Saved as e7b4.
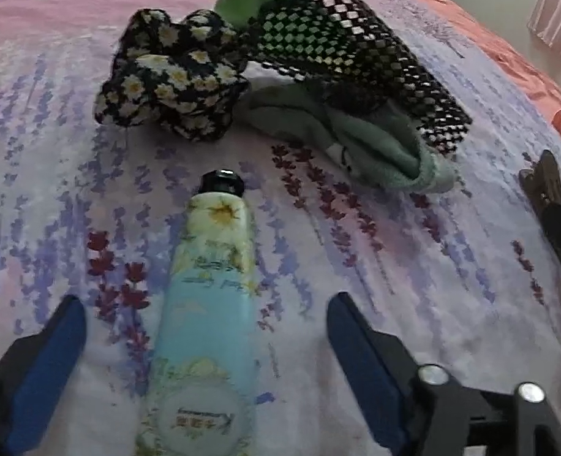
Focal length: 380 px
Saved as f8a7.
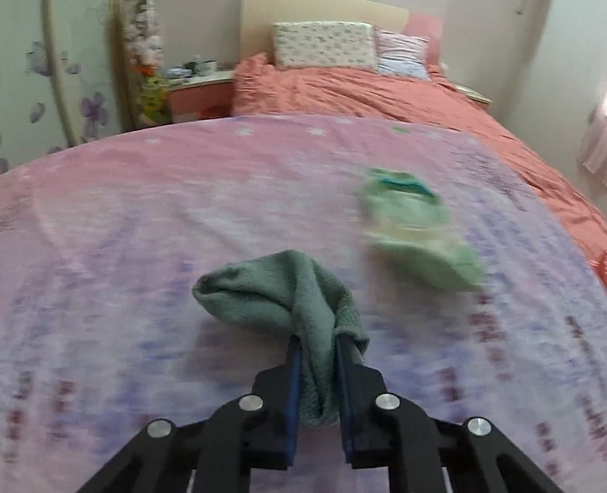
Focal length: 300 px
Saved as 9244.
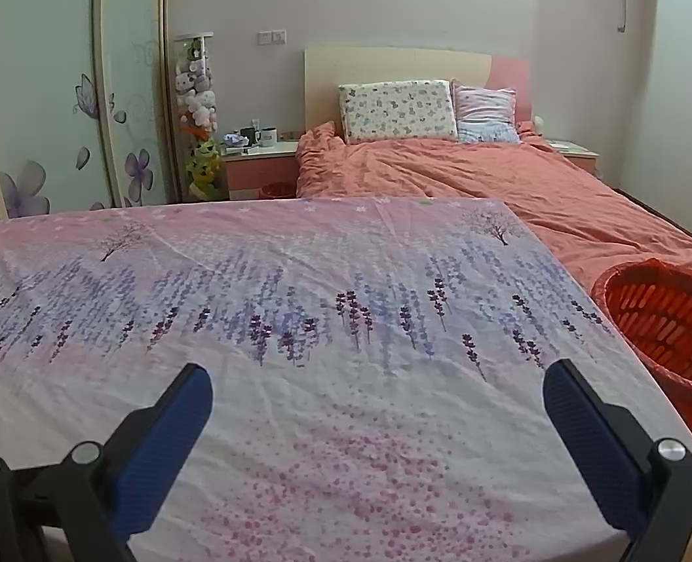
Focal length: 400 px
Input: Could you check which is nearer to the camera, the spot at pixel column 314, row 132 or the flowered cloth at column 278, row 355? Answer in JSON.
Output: {"result": "flowered cloth at column 278, row 355"}
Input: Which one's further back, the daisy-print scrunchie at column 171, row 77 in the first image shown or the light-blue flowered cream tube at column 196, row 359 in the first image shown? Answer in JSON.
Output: {"result": "daisy-print scrunchie"}
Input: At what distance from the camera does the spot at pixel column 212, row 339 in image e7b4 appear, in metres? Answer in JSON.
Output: {"result_m": 0.097}
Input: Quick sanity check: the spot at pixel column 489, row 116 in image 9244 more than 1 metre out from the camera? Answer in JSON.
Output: {"result": true}
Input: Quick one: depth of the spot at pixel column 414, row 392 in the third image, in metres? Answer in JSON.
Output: {"result_m": 0.294}
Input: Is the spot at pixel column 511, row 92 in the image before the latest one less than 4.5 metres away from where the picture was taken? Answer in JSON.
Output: {"result": true}
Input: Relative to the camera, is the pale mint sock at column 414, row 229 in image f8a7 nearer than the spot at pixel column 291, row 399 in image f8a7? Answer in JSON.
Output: {"result": false}
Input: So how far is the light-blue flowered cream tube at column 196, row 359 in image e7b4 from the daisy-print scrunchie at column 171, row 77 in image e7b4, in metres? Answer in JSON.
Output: {"result_m": 0.094}
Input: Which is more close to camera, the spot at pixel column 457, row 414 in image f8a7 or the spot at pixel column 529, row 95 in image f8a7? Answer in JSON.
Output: {"result": "spot at pixel column 457, row 414 in image f8a7"}
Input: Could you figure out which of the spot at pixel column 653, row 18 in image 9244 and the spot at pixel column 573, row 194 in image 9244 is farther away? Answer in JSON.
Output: {"result": "spot at pixel column 653, row 18 in image 9244"}
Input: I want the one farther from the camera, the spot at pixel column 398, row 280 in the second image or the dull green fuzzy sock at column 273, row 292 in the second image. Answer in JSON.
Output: {"result": "spot at pixel column 398, row 280 in the second image"}
